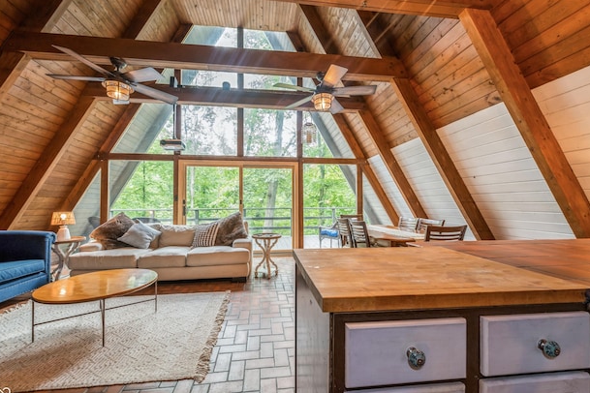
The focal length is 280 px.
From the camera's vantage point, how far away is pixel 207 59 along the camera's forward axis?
10.3 ft

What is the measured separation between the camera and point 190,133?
5.48 meters

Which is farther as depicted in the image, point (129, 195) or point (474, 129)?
point (129, 195)

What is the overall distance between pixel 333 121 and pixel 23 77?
4.59 m

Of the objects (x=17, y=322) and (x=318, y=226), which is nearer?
(x=17, y=322)

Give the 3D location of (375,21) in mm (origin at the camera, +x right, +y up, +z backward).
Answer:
(975, 2121, -3423)

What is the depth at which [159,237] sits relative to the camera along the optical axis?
430 centimetres

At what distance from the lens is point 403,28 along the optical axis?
3.19 metres

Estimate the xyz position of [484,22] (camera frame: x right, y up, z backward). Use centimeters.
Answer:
(150, 138, -224)

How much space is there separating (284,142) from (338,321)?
527 cm

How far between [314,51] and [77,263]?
4960mm

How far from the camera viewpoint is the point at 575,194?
2436mm

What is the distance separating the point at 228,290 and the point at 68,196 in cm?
387

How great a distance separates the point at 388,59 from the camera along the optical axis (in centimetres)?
344

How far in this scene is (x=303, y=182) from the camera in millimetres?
5836

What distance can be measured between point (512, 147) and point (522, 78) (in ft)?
2.57

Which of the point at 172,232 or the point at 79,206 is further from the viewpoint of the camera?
the point at 79,206

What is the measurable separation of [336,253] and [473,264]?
1.78 feet

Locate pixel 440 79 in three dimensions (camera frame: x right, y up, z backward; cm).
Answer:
(159, 128, -309)

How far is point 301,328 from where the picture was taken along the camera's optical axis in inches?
44.6

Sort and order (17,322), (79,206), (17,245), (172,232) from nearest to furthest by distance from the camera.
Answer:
(17,322) < (17,245) < (172,232) < (79,206)

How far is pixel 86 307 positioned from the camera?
9.60ft

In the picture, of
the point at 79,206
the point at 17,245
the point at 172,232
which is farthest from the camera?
the point at 79,206
